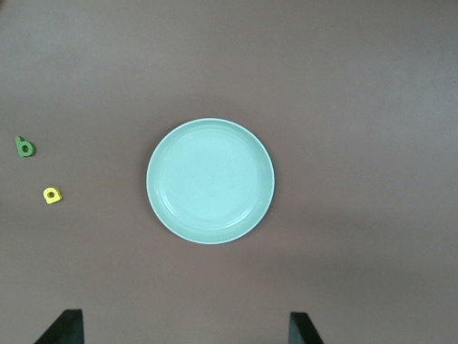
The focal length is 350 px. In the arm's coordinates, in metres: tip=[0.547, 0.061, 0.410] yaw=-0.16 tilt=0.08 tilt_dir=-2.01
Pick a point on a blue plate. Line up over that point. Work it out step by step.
Blue plate: pixel (211, 176)
Going straight down, the gripper lands at: (208, 181)
Error right in the image ≈ 0.006 m
Error up in the image ≈ 0.008 m
Image right, in the arm's axes = (cos(yaw), sin(yaw)) = (cos(-0.16), sin(-0.16)) = (0.987, -0.159)
Image up, in the arm's axes = (-sin(yaw), cos(yaw)) = (0.159, 0.987)
Move = error right × image right + error up × image up = 0.006 × (0.987, -0.159) + 0.008 × (0.159, 0.987) = (0.007, 0.007) m
Goal = tip + move = (0.547, 0.061) + (0.007, 0.007) = (0.554, 0.068) m
Distance to move = √(0.007² + 0.007²) = 0.010 m
Lined up to begin with (within 0.02 m)? 0.010 < 0.02, so yes
